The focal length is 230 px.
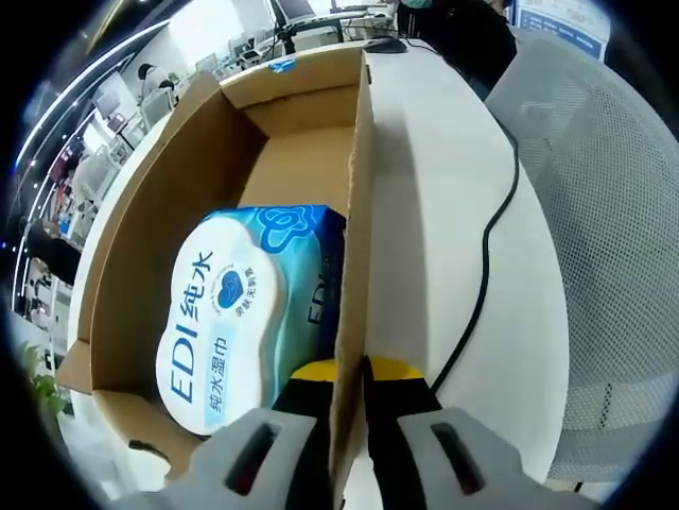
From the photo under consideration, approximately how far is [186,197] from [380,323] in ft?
0.571

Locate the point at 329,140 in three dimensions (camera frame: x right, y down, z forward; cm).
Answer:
(-2.3, -11.7, 20.1)

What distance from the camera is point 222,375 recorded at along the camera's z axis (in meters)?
0.068

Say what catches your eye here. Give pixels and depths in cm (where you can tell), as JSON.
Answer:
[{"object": "white worktop", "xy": [435, 170], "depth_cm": 16.7}, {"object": "grey mesh chair", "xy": [599, 214]}, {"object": "box", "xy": [159, 214]}]

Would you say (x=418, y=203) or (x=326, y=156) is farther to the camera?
(x=326, y=156)

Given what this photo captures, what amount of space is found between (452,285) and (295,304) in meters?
0.095

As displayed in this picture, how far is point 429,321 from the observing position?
123 mm

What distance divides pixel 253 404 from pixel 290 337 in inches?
1.23

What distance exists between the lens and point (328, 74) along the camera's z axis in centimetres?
14.9

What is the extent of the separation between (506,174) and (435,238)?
0.104 metres

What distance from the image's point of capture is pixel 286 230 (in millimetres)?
101

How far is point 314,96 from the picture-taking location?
0.563 ft

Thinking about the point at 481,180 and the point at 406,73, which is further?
the point at 406,73

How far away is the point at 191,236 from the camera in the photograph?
99mm

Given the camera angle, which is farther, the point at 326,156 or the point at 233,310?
the point at 326,156

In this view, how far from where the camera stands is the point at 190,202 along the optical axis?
144 mm

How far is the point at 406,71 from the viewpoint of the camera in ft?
0.878

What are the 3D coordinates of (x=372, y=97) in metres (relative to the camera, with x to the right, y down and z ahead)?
(0.026, -0.207, 0.233)
